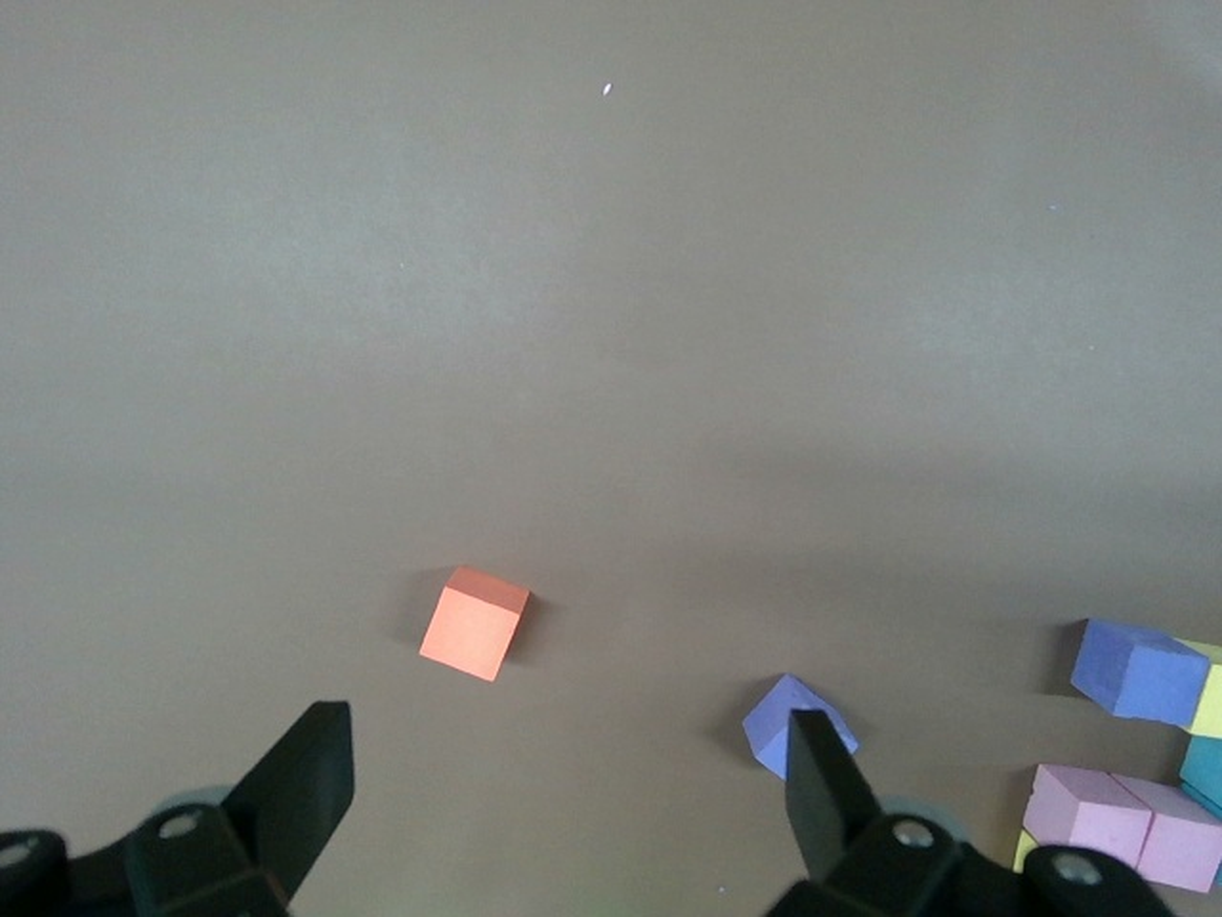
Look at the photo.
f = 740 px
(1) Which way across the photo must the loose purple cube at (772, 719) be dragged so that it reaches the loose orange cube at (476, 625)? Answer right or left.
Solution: left
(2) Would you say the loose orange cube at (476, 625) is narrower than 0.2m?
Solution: yep
